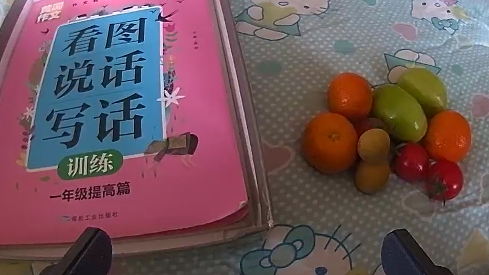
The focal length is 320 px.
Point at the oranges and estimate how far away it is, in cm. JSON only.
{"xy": [329, 140], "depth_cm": 21.0}
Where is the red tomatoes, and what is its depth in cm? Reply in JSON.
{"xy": [445, 180], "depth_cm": 20.1}
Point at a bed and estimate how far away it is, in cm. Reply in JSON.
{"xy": [360, 15], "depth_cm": 32.1}
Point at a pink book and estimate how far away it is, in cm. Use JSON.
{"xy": [103, 115], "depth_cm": 22.7}
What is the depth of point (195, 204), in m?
0.195
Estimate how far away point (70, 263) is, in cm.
8.2
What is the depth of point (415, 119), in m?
0.226
